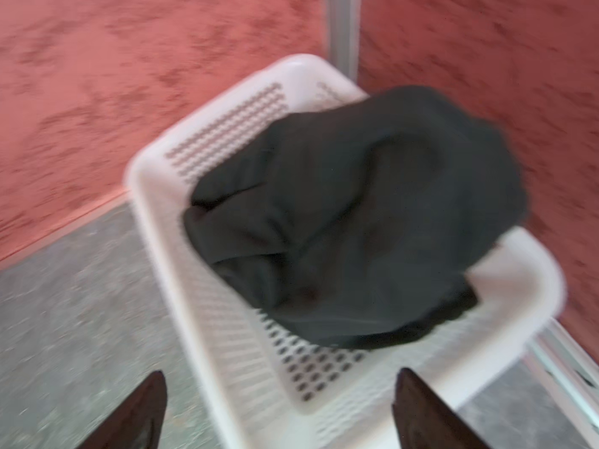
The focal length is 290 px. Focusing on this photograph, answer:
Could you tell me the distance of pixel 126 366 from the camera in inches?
12.91

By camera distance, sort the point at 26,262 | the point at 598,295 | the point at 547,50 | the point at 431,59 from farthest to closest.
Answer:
the point at 26,262 > the point at 431,59 > the point at 598,295 > the point at 547,50

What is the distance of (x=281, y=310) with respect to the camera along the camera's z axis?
259 mm

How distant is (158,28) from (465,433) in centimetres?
41.4

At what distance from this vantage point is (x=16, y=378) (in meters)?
0.34

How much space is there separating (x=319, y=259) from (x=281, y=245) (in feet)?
0.14

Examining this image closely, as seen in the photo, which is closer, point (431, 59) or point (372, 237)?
point (372, 237)

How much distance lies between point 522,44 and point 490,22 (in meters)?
0.03

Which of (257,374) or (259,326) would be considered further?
(259,326)

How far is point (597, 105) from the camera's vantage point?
0.716ft

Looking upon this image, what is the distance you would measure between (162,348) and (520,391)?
37.1 cm

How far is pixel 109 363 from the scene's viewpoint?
13.05 inches

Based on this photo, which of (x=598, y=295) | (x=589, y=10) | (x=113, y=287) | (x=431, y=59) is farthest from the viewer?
(x=113, y=287)

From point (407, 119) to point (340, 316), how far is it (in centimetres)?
14.2

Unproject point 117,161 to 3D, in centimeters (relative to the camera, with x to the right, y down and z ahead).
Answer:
(-27.9, -9.0, 41.5)

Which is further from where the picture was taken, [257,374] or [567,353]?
[567,353]

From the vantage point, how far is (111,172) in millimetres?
423

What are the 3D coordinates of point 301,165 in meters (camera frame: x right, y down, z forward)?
(0.001, -0.048, 0.246)

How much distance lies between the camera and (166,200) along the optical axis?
336 mm

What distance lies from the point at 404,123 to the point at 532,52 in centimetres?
15.3

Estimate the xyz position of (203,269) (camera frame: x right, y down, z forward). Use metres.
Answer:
(-0.104, 0.045, 0.299)

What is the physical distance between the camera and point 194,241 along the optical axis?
290mm

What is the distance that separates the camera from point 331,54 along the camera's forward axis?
451mm
